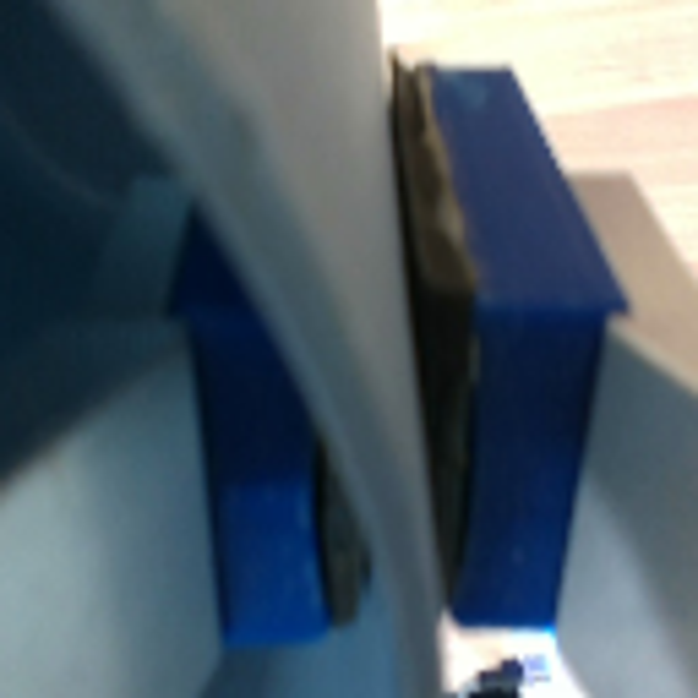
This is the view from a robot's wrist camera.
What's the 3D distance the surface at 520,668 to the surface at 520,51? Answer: Roughly 27.6 cm.
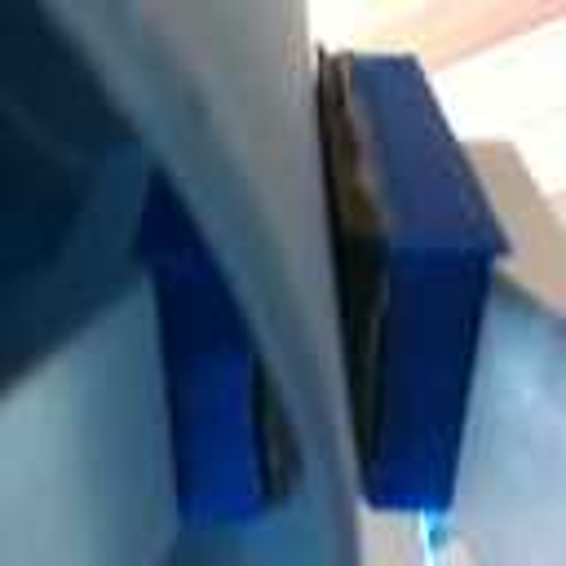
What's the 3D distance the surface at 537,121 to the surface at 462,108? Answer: Roughly 3.8 cm.
